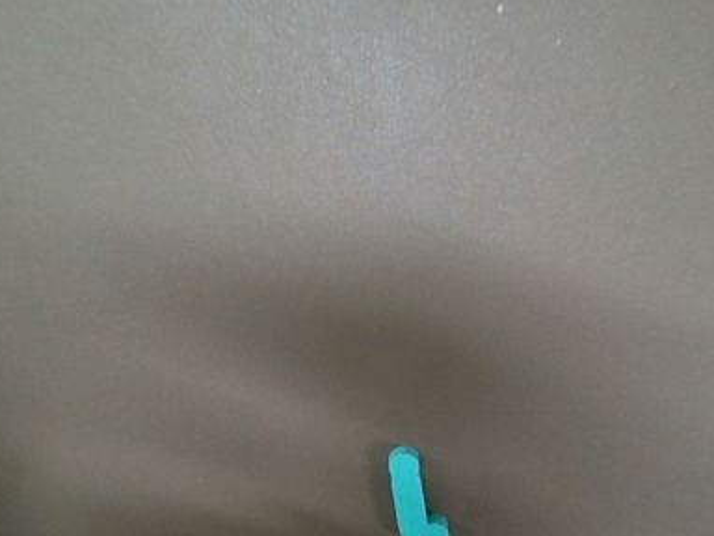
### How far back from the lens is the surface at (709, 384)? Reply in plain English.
Its depth is about 214 millimetres.

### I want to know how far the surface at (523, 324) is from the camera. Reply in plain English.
215 millimetres.

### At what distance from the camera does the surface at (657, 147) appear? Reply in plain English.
The surface at (657, 147) sits about 208 millimetres away.

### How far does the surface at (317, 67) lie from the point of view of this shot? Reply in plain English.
210 millimetres, roughly.

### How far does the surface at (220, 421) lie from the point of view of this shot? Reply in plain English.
That's 222 millimetres.

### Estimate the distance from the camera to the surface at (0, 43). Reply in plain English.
Roughly 213 millimetres from the viewpoint.

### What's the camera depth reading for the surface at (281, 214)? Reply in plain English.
Around 215 millimetres.

